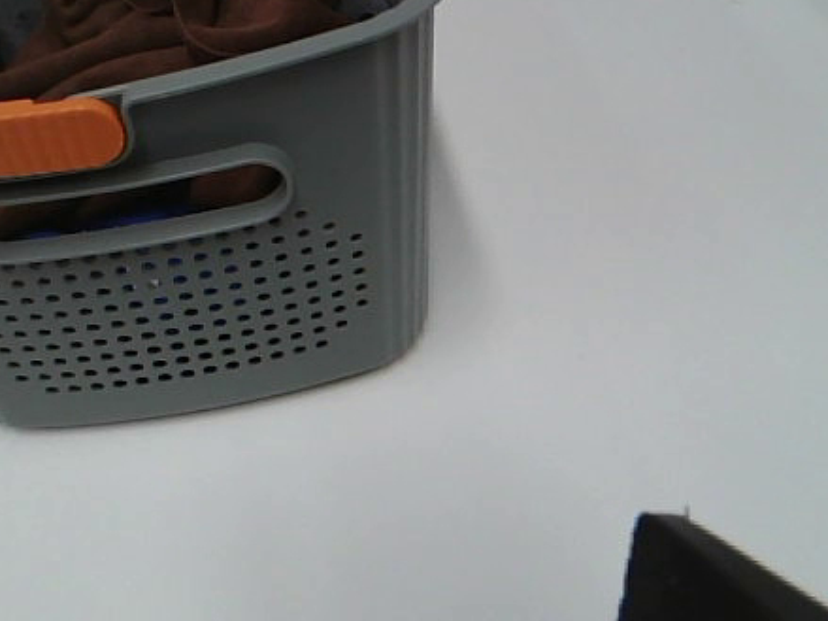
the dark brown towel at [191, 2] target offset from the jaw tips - left 4.5 centimetres; up 6.4 centimetres; forward 36.3 centimetres
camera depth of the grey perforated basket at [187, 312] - 38.6 centimetres
